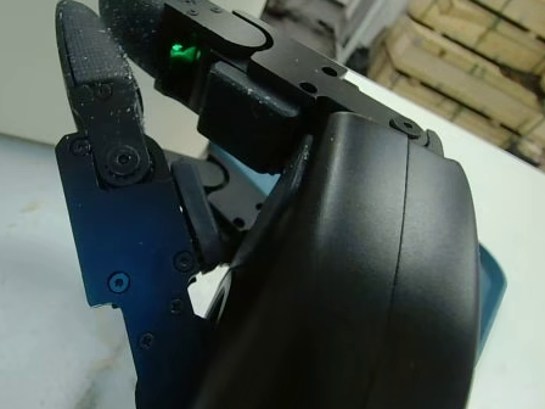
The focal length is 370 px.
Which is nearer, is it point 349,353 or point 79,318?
point 349,353

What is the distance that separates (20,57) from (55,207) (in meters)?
0.077

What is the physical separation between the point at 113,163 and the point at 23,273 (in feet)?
0.374

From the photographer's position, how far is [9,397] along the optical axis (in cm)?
11.8

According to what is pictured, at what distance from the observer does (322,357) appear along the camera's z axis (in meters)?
0.057

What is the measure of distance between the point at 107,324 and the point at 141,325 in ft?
0.313

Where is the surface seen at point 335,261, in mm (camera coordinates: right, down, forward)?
(10, 9, 63)

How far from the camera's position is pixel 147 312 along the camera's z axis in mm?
74

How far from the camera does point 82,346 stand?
5.58 inches

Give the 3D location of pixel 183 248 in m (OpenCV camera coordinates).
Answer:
(-0.019, 0.010, 0.077)

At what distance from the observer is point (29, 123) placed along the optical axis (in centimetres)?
18.4

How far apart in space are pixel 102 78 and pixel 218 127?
0.114 ft

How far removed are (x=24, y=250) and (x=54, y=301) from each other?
3.0 cm

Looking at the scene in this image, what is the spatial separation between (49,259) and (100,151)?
0.115 metres

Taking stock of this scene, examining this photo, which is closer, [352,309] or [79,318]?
[352,309]

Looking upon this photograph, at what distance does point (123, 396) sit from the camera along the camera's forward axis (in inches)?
5.42

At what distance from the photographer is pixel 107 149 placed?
7.4 centimetres

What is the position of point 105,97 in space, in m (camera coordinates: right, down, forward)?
(-0.035, -0.023, 0.073)

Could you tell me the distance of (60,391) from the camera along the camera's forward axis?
12.8cm

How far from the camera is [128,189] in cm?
7.5
